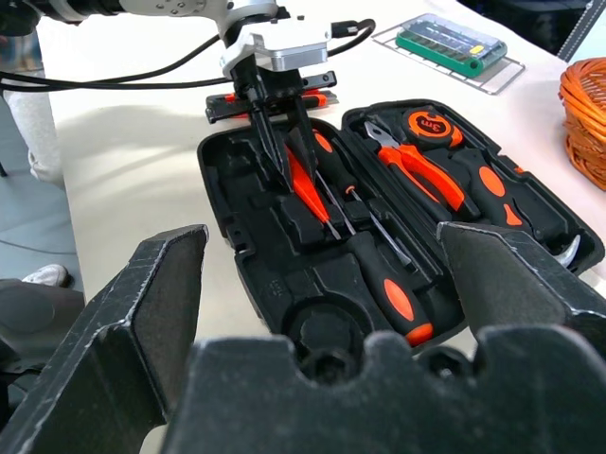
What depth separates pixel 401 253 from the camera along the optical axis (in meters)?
0.281

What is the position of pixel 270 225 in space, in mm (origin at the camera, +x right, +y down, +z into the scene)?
(-21, 0, 296)

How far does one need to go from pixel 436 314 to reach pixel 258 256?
0.129 metres

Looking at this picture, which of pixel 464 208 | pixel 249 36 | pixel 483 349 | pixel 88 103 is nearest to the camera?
pixel 483 349

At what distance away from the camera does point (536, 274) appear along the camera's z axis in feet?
0.208

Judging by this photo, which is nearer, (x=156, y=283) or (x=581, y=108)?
(x=156, y=283)

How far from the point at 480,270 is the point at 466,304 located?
0.042 feet

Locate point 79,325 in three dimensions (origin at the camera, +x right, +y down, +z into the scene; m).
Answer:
(-0.034, 0.016, 0.059)

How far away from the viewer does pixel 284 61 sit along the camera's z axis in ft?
0.791

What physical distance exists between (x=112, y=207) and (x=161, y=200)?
39mm

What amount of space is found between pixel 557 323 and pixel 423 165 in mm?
296

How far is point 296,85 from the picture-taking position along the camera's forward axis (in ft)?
0.966

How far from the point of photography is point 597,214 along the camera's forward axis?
14.65 inches

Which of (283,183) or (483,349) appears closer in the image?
(483,349)

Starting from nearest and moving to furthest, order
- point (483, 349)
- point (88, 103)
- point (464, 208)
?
point (483, 349), point (464, 208), point (88, 103)

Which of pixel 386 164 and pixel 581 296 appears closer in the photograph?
pixel 581 296

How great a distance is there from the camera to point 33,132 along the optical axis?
839mm

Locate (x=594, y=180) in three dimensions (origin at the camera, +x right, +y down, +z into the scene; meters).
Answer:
(0.313, -0.048, 0.389)

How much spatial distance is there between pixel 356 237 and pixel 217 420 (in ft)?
0.825

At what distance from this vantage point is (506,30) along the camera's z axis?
2.207 ft

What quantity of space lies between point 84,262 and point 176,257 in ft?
0.771

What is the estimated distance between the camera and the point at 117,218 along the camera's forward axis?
301 mm

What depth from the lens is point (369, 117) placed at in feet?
1.303
